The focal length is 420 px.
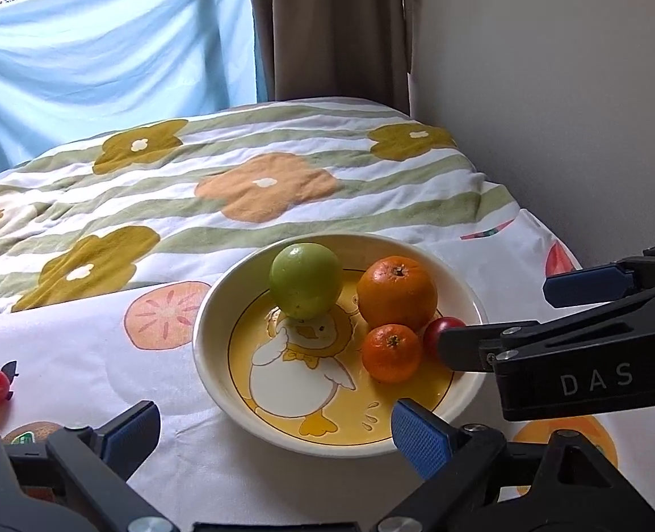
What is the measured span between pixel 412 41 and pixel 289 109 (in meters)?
0.53

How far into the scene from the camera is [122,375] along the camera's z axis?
0.28m

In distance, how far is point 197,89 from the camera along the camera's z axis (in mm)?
1411

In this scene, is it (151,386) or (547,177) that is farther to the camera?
(547,177)

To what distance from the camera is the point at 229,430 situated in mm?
245

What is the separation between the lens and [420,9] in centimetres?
116.1

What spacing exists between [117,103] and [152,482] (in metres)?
1.48

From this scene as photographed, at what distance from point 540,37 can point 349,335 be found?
85.9 centimetres

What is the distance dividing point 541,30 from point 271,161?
0.70 meters

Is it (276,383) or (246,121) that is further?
(246,121)

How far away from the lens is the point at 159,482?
0.701ft

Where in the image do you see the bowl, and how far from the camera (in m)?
(209, 360), 0.255 m

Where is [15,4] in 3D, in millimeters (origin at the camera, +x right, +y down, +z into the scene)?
(-1025, -967, 959)

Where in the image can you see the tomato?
[432, 339]

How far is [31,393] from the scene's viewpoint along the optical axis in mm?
258

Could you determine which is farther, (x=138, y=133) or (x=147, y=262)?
(x=138, y=133)

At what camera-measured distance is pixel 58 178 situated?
96.6 cm

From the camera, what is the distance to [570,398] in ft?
0.31

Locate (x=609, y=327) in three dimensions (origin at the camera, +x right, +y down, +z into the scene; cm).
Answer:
(8.0, 1.4, 9.8)
